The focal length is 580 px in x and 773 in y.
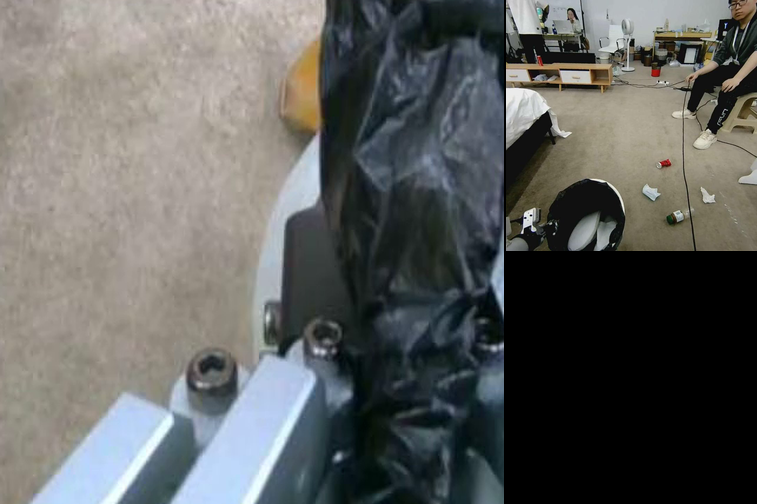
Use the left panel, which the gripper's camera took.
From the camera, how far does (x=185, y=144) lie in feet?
1.56

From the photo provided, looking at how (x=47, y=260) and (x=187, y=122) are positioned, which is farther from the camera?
(x=187, y=122)

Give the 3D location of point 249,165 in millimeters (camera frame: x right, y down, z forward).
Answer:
(-1, -55, 489)

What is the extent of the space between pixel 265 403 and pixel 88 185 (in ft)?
1.26

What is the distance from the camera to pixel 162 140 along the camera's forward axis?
1.541 feet

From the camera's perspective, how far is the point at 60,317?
0.42m

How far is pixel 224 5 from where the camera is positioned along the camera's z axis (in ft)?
1.67

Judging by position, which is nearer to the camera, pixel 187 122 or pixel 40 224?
pixel 40 224

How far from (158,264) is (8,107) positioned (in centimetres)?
13.8

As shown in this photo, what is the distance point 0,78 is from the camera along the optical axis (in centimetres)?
44.1

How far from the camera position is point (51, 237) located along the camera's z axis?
0.43 m

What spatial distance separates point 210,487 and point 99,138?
0.41 metres

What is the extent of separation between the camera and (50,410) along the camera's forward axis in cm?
41.1

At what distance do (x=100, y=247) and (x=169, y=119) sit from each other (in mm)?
96

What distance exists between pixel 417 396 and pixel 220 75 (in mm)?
430

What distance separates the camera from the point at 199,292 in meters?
0.46

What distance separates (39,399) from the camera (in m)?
0.41

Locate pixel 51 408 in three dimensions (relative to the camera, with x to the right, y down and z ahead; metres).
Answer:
(-0.134, 0.078, 0.412)

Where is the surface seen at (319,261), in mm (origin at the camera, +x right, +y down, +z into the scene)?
(15, 2, 123)

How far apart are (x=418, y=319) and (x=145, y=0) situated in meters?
0.44
